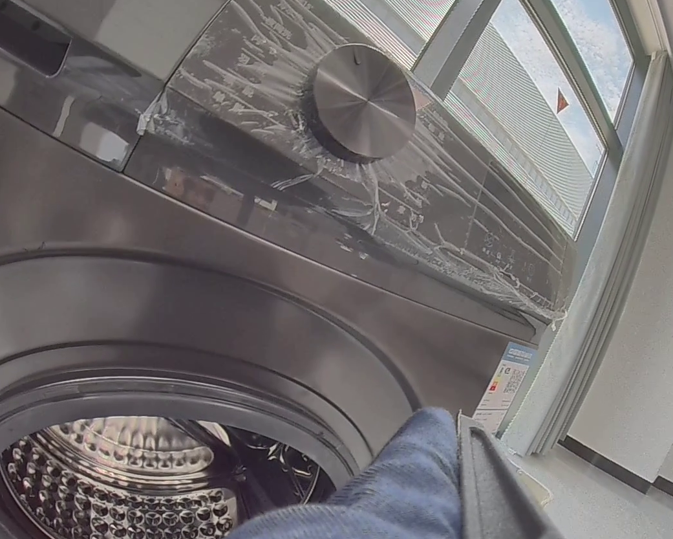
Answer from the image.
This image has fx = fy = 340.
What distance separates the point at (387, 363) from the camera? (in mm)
Close to 225 millimetres.
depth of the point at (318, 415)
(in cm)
22.3 centimetres or so.
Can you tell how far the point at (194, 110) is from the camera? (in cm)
Roughly 13.3 centimetres from the viewpoint.
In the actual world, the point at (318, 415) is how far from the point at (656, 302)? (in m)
That's roughly 2.413 metres.
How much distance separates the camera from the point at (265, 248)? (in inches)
About 6.6 inches.
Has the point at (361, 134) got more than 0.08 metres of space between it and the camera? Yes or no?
yes
